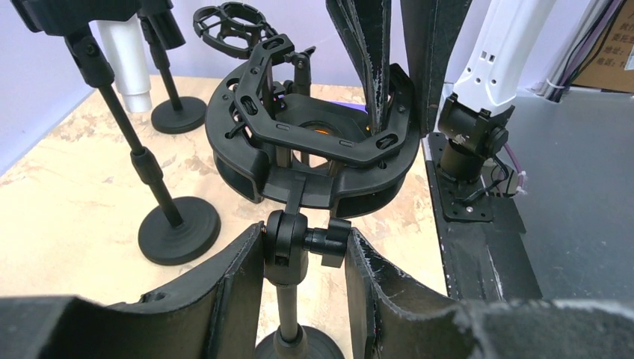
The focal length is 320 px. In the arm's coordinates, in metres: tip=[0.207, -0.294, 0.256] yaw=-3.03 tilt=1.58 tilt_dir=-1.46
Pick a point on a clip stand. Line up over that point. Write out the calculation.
Clip stand: at (179, 229)
Where the gripper would land: (304, 235)
Offset right in the picture ≈ -0.183 m
Offset up in the picture ≈ 0.165 m
Picture right, in the arm's axes = (cos(yaw), sin(yaw)) = (cos(-3.03), sin(-3.03)) = (-0.994, -0.111)
Picture up, in the arm's axes = (-sin(yaw), cos(yaw)) = (0.111, -0.994)
Move = offset right · picture right + offset up · picture up = -0.183 · (-0.994, -0.111) + 0.165 · (0.111, -0.994) = (0.200, -0.144) m
Goal = tip + move = (0.207, -0.294) + (0.200, -0.144) = (0.407, -0.438) m
Length of the move = √(0.200² + (-0.144)²) = 0.246 m
Lined up to begin with (within 0.02 m)? 0.246 ≥ 0.02, so no
